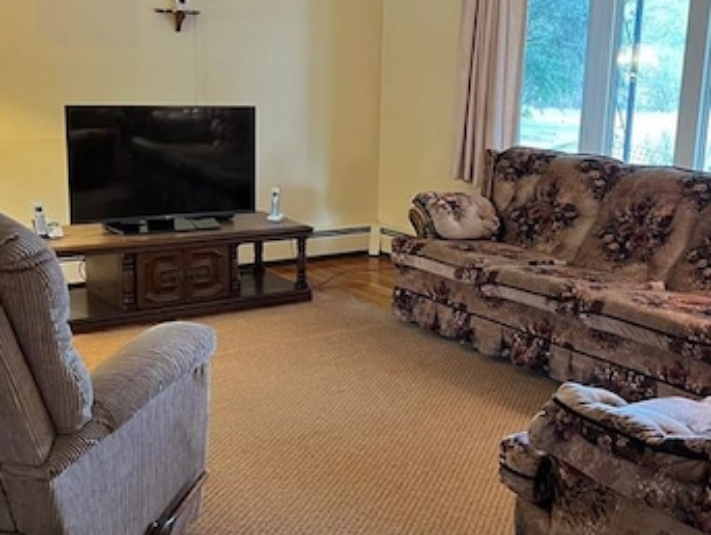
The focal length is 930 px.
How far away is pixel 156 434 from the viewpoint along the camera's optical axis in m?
2.34

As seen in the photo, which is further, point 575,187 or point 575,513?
point 575,187

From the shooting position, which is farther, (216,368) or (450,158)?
(450,158)

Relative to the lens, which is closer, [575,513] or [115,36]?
[575,513]

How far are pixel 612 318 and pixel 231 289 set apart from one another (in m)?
2.26

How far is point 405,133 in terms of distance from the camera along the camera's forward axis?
6315 millimetres

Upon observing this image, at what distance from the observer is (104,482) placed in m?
2.12

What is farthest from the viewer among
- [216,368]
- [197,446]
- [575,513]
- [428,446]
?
[216,368]

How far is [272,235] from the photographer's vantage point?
16.9 ft

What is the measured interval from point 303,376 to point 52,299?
7.59 feet

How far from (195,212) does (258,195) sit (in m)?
0.89

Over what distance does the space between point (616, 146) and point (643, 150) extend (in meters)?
0.18

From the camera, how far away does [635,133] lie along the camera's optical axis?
16.8 ft

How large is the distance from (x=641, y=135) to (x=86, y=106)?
2.93 m

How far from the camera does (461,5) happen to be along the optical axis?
5684 mm

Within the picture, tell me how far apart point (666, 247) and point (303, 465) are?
6.63 feet

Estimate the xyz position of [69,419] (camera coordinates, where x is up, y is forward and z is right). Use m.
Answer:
(-0.32, 1.98, -0.59)

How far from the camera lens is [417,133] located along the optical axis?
621 cm

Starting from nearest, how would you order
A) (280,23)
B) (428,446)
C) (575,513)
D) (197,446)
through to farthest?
(575,513)
(197,446)
(428,446)
(280,23)

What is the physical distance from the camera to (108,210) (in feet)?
16.0

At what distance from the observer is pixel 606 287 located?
3890 mm

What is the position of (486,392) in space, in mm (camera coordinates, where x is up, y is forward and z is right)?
(-544, 3958, 567)

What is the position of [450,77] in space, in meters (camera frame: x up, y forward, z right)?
(1.20, 5.89, 0.61)
